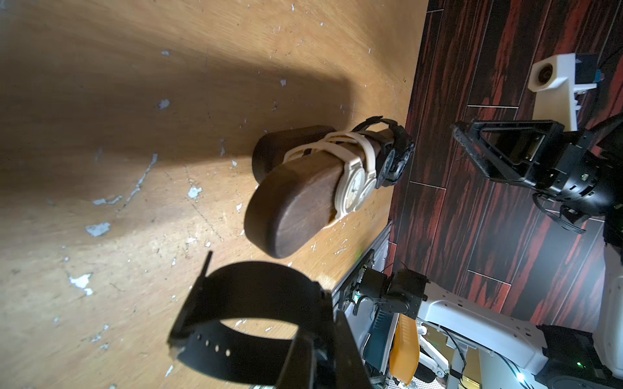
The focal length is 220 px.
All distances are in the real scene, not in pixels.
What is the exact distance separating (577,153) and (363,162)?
23.4 cm

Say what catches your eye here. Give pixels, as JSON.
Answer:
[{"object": "black watch", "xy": [256, 279]}]

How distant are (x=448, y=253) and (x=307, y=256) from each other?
589mm

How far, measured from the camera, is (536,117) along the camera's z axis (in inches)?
10.71

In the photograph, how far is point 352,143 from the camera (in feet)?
0.557

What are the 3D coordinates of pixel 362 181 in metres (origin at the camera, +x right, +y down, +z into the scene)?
(0.032, -0.011, 0.161)

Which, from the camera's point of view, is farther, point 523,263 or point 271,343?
point 523,263

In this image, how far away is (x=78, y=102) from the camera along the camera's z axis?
0.318ft

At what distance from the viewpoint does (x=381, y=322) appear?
76.8cm

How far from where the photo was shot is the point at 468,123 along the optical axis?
0.259m

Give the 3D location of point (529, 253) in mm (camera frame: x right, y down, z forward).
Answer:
(579, 146, 599)

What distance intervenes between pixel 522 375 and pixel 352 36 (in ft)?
1.926

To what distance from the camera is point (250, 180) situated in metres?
0.191

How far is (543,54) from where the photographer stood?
1.693 feet

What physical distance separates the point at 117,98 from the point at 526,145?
1.168ft

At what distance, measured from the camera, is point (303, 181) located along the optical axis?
0.110 metres

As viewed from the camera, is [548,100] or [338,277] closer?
[548,100]

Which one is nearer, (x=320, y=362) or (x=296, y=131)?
(x=320, y=362)
